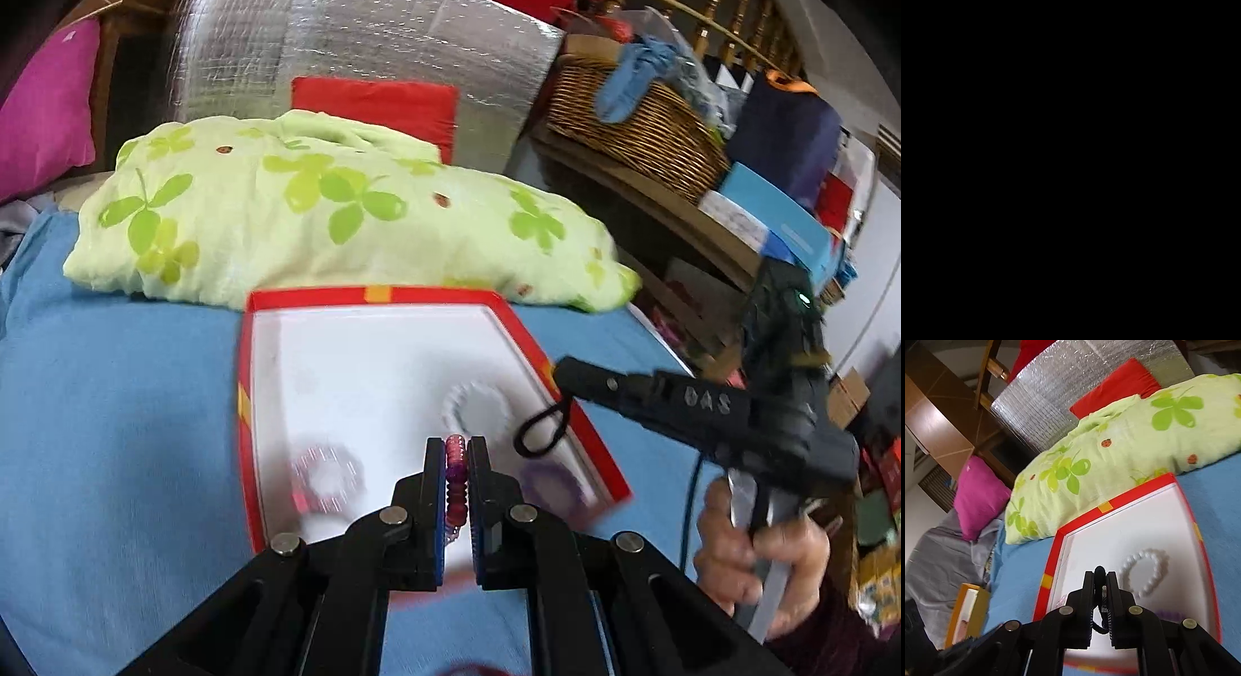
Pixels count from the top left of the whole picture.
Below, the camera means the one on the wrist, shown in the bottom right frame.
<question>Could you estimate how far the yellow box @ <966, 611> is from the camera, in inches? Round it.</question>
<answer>21in</answer>
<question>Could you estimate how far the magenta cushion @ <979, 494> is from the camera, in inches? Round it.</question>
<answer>31in</answer>
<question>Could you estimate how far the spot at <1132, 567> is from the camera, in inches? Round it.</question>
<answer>8in</answer>
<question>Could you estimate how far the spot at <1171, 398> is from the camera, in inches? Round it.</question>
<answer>9in</answer>
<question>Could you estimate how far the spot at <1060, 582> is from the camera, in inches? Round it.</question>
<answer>12in</answer>
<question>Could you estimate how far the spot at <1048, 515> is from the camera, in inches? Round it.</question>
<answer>16in</answer>
